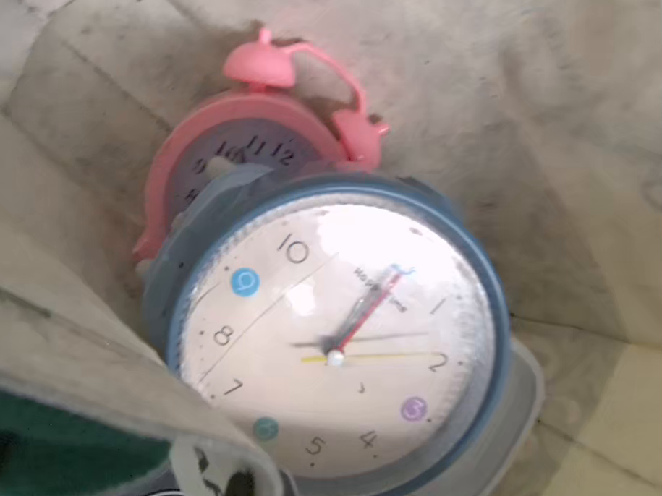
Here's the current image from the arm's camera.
[request] How far does the camera sit from the spot at (214, 261)?
[reply] Roughly 12.5 cm
[request] How far does the camera sit from the spot at (365, 111)?
[reply] Roughly 21.0 cm
[request] How far does the camera sit from the spot at (393, 376)?
[reply] Roughly 14.4 cm
